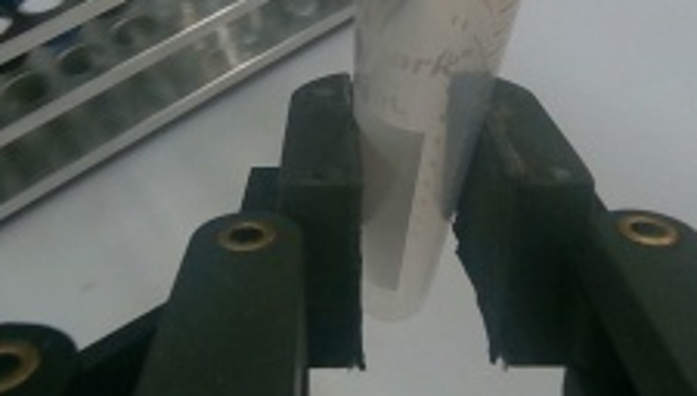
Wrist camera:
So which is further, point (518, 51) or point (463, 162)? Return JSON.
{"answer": "point (518, 51)"}
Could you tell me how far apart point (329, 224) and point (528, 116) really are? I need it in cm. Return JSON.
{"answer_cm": 3.3}
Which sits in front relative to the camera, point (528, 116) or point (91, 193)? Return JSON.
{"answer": "point (528, 116)"}
